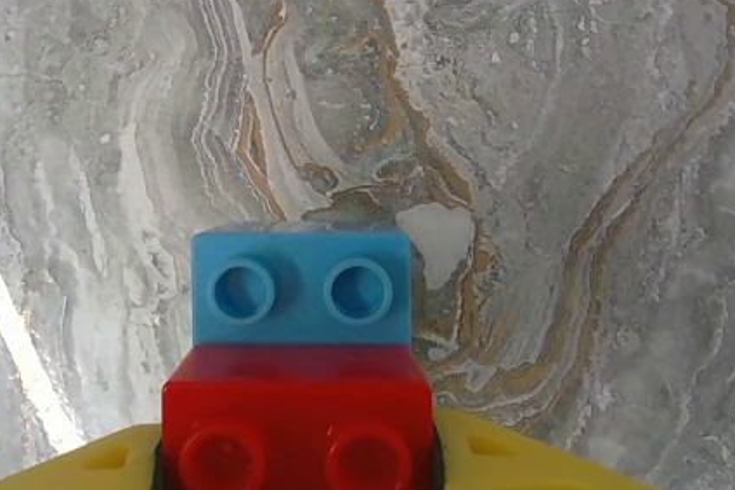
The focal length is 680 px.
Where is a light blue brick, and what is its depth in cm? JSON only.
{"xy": [302, 286], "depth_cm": 9.1}
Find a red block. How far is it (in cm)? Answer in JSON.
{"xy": [299, 381], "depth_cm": 7.8}
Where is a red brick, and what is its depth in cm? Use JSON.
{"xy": [299, 485], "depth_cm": 7.8}
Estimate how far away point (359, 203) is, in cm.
17.3
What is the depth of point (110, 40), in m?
0.177
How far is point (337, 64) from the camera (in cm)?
17.3
